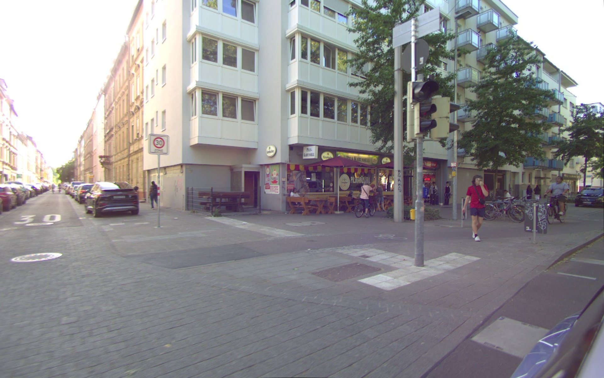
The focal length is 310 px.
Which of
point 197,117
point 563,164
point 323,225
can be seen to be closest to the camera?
point 323,225

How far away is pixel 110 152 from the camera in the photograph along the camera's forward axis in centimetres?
4132

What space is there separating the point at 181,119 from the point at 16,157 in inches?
2590

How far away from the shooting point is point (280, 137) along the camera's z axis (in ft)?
52.2

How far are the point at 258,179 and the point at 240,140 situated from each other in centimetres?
244

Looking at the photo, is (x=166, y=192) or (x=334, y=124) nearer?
(x=334, y=124)

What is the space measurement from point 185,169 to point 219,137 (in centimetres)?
253

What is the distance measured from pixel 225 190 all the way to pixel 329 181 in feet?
20.3

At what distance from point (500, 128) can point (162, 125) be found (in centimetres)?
2062

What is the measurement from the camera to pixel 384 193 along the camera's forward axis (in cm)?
2136

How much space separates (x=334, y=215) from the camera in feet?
48.1

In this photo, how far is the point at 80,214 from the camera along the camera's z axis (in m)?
15.6

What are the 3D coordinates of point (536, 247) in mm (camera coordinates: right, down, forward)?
(5461, 1370, 7152)

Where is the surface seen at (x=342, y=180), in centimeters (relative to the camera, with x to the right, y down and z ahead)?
(268, -25, 1889)

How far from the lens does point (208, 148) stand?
17240mm

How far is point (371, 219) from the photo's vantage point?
42.9 ft

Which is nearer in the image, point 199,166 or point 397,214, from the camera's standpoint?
point 397,214

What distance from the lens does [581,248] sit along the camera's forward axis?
24.7 ft

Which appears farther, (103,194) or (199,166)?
(199,166)

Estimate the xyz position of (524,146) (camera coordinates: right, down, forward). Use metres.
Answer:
(12.82, -2.11, 17.68)

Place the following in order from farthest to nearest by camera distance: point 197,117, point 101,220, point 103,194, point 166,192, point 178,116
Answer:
point 166,192 → point 178,116 → point 197,117 → point 103,194 → point 101,220

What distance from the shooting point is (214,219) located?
12638 mm

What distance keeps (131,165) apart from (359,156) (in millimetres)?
22003
